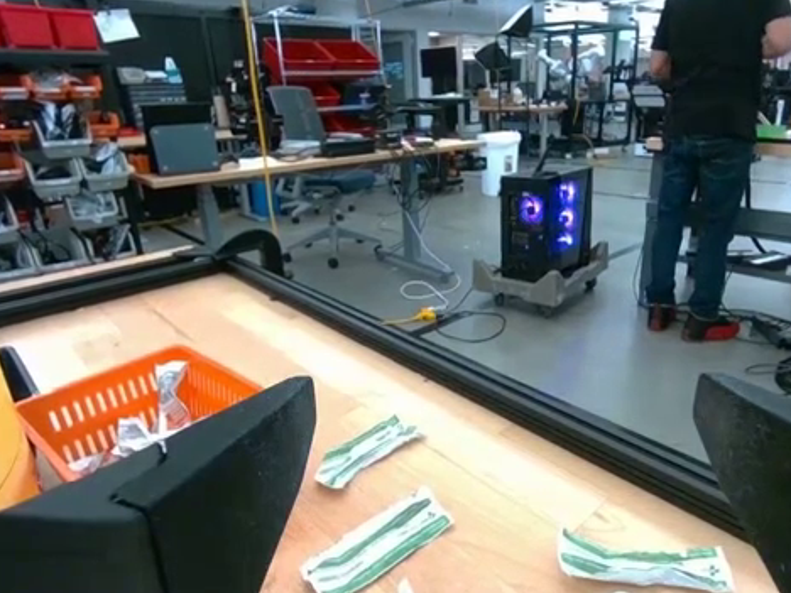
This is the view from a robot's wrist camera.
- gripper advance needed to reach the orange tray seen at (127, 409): 23.7 cm
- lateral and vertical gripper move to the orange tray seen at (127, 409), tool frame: Left: 24.1 cm; down: 15.2 cm
